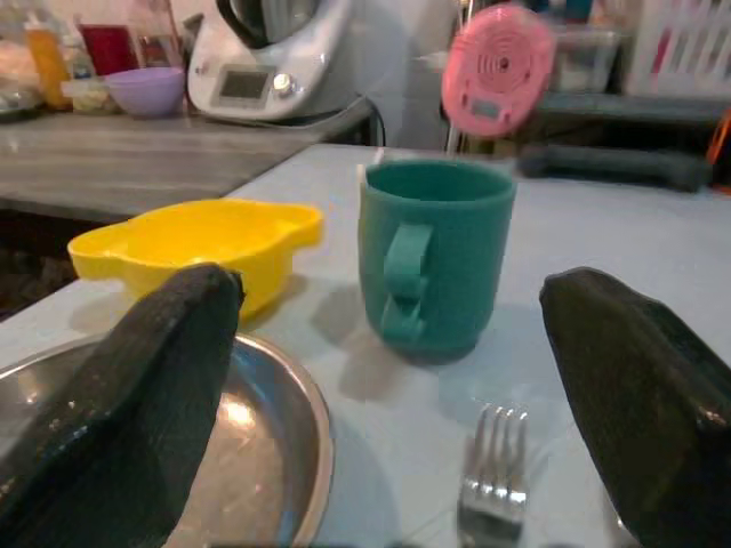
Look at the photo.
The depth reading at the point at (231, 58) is 33.3 inches.
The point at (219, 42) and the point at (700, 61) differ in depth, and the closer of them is the point at (700, 61).
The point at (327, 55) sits 30.9 inches from the camera.
